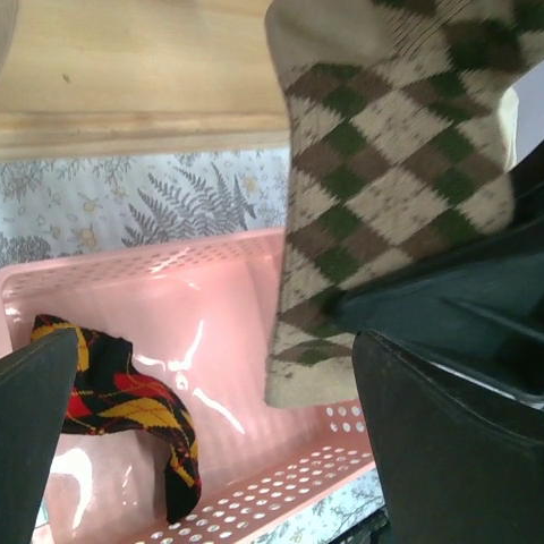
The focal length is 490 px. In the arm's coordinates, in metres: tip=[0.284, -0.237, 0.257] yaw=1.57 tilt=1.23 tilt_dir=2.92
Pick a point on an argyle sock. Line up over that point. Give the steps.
Argyle sock: pixel (399, 68)
Spot straight below the gripper: (37, 385)
Offset right in the picture: about 0.052 m
Offset up in the picture: about 0.096 m
Picture right, in the arm's axes = (cos(yaw), sin(yaw)) = (cos(1.57), sin(1.57)) = (0.001, 1.000)
Picture up, in the arm's axes = (-sin(yaw), cos(yaw)) = (-1.000, 0.001)
Move = offset right * picture right + offset up * picture up = 0.052 * (0.001, 1.000) + 0.096 * (-1.000, 0.001) = (-0.096, 0.052) m
New position = tip + move = (0.284, -0.237) + (-0.096, 0.052) = (0.188, -0.185) m
Distance to move = sqrt((-0.096)^2 + 0.052^2) = 0.109 m
Lined up already (within 0.02 m)? 0.109 >= 0.02, so no
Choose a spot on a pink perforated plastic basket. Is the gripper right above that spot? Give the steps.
Pink perforated plastic basket: pixel (183, 295)
Spot straight below the gripper: (37, 385)
Offset right in the picture: about 0.114 m
Offset up in the picture: about 0.083 m
Picture right, in the arm's axes = (cos(yaw), sin(yaw)) = (cos(1.57), sin(1.57)) = (0.001, 1.000)
Picture up, in the arm's axes = (-sin(yaw), cos(yaw)) = (-1.000, 0.001)
Move = offset right * picture right + offset up * picture up = 0.114 * (0.001, 1.000) + 0.083 * (-1.000, 0.001) = (-0.083, 0.114) m
New position = tip + move = (0.284, -0.237) + (-0.083, 0.114) = (0.201, -0.123) m
Distance to move = sqrt((-0.083)^2 + 0.114^2) = 0.141 m
Lined up (within 0.02 m)? 0.141 >= 0.02, so no
